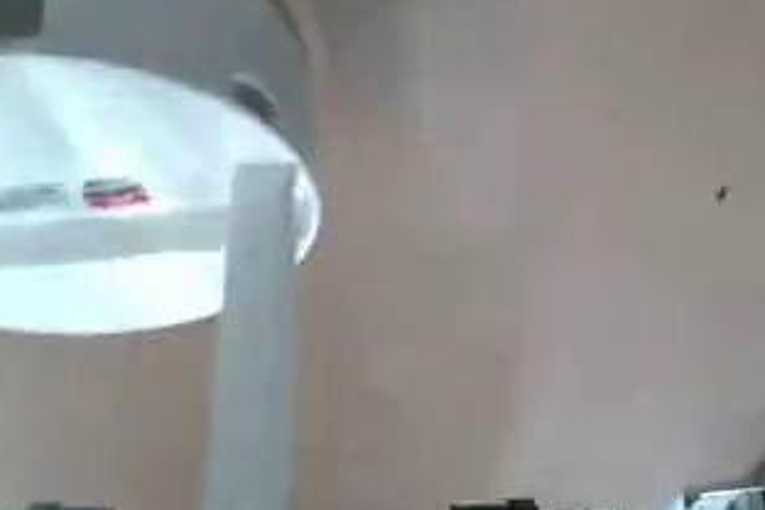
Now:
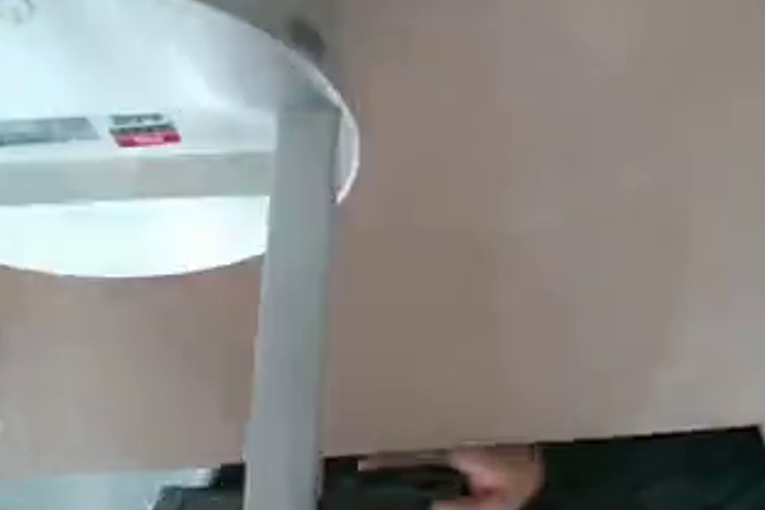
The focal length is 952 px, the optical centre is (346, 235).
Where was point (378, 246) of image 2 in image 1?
hidden
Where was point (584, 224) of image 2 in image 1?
[443, 360]
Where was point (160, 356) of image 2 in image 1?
[28, 472]
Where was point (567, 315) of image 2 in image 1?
[429, 430]
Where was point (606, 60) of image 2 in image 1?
[461, 236]
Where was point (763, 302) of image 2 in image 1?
[608, 417]
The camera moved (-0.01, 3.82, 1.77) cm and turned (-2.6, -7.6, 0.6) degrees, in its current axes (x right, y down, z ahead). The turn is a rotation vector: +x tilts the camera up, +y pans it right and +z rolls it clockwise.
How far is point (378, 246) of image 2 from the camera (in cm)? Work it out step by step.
In image 1: hidden, so can't triangulate
Estimated depth: about 38.4 cm
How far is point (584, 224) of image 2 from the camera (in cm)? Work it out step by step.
In image 1: (443, 360)
Lens distortion: small
Corrected for the turn = (443, 360) rotated by (2.6, 7.6, -0.6) degrees = (573, 317)
Shift in y = 317 - 224 = 93 px
Pixels from centre = 317 - 235 = 82 px
Depth = (focal length * move down - pixels from centre * move ahead) / shift = (952 * 3.82 - 82 * 1.77) / 93 = (3636.64 - 145.14) / 93 = 3491.5 / 93 = 37.5 cm
